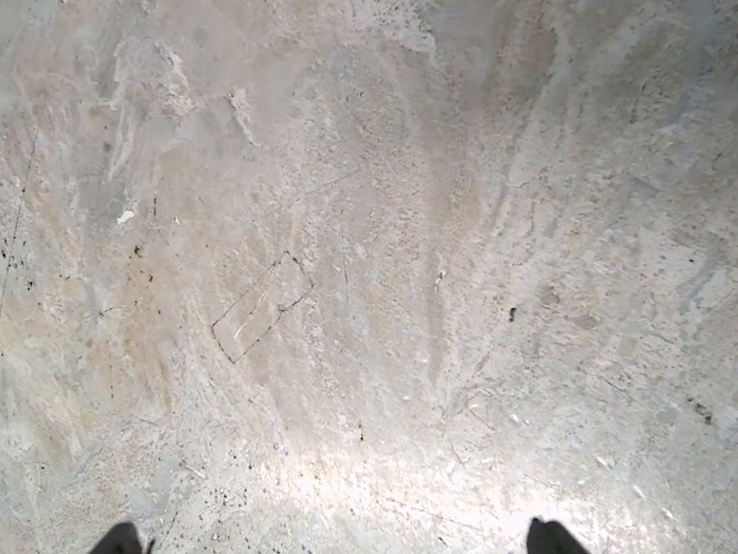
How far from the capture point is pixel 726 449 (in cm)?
17.8

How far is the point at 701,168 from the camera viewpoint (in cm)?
17.0

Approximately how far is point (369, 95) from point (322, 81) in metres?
0.02

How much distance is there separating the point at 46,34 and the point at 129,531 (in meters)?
0.27

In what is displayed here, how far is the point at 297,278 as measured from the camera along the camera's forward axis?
226 millimetres

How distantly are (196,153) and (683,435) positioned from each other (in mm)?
204

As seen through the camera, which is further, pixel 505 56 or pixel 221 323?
pixel 221 323

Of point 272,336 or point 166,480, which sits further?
point 166,480

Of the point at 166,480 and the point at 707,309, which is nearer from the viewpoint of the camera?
the point at 707,309

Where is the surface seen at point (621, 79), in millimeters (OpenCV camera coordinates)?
(77, -57, 173)

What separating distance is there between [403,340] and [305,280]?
0.04 metres

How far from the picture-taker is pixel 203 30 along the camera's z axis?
227 mm

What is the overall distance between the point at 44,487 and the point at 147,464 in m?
0.08

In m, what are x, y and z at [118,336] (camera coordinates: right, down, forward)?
(-0.124, 0.027, 0.268)

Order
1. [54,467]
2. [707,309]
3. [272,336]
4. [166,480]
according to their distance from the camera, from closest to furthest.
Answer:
[707,309]
[272,336]
[166,480]
[54,467]

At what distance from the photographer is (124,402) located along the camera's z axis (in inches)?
10.72

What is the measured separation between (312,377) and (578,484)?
10.1 centimetres

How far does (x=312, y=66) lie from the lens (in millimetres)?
211

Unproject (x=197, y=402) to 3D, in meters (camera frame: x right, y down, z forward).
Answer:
(-0.079, 0.053, 0.254)

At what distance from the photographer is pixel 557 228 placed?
7.35 inches

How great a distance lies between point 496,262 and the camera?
196 millimetres

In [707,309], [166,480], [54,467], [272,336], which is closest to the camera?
[707,309]

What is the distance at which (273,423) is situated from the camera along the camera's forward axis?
0.787 ft
